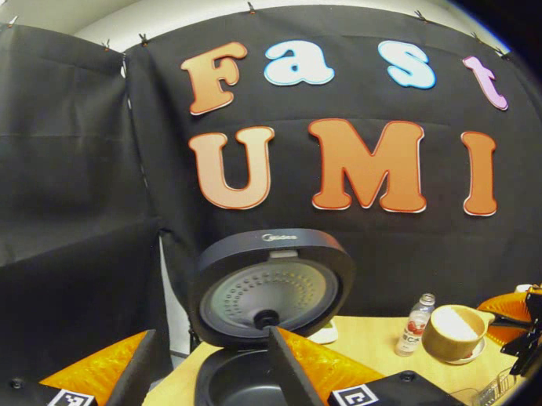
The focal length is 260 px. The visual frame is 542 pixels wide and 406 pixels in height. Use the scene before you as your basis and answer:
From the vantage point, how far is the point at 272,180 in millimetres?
815

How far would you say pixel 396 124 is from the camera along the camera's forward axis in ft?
2.128

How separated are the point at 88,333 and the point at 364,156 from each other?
1.082m

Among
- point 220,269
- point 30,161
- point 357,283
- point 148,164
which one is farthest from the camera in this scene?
point 148,164

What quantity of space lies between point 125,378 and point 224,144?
2.865 ft

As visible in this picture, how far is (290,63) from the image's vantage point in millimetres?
745

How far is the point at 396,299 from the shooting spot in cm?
70.9

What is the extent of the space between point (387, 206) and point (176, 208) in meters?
0.811

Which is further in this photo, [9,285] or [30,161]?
[30,161]

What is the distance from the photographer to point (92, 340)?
0.566 m

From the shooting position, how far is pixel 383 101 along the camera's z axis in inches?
25.78

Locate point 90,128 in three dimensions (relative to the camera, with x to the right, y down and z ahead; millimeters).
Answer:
(-623, -339, 703)

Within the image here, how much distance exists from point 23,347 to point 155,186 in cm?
87.0

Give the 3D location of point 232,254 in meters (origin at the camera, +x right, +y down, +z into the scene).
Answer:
(-0.041, 0.063, 0.265)

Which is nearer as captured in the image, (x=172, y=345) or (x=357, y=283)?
(x=357, y=283)

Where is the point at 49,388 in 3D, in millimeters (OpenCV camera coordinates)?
(-69, 71, 35)

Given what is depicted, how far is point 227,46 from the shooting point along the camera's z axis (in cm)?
81.4

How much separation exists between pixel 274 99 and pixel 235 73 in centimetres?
21.0

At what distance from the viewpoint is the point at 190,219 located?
40.12 inches

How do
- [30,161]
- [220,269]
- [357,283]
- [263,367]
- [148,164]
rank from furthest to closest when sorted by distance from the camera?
[148,164] > [357,283] > [30,161] > [263,367] > [220,269]

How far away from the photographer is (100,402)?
0.043 metres

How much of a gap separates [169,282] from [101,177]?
2.116 ft

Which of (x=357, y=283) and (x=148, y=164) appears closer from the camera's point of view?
(x=357, y=283)
